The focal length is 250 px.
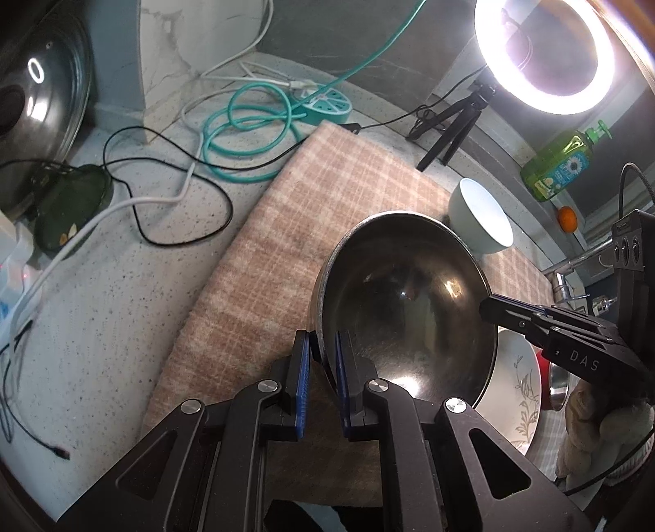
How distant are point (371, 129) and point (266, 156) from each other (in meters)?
0.224

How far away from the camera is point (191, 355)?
16.6cm

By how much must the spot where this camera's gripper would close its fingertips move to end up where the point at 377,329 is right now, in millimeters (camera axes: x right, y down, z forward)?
(38, 6, 39)

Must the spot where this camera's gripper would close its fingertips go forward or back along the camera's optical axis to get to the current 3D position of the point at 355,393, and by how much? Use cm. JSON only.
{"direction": "back", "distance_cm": 5.5}

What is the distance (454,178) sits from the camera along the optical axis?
44.1 cm

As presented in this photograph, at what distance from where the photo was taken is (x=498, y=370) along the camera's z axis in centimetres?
22.6

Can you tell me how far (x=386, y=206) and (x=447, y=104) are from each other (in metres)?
0.385

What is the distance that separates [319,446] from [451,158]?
533mm

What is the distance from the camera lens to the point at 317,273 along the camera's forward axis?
0.229 meters

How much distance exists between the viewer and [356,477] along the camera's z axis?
16.8cm

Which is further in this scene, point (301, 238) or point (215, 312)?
point (301, 238)

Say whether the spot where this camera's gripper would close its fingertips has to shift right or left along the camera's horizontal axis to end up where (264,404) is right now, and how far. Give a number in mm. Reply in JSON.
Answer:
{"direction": "left", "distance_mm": 19}

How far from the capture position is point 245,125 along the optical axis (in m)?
0.307

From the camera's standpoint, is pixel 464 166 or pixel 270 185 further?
pixel 464 166

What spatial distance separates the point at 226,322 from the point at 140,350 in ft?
0.313

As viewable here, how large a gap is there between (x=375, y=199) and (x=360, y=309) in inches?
6.49

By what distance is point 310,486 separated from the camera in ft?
0.507

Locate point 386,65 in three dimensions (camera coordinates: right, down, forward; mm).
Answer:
(114, -371, 330)

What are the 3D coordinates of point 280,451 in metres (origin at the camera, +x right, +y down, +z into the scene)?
(-0.034, 0.143, 0.162)

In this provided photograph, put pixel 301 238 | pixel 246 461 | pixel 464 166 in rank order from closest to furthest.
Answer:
1. pixel 246 461
2. pixel 301 238
3. pixel 464 166

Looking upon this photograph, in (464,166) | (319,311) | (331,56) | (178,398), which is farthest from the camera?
(464,166)

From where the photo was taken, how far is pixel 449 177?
43.4 cm

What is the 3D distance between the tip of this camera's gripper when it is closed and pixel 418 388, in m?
0.088

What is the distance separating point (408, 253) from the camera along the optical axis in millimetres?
182

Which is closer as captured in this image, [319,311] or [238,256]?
[319,311]

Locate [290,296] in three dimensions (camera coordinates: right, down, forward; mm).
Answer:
(-28, 21, 213)

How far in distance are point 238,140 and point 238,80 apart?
90 millimetres
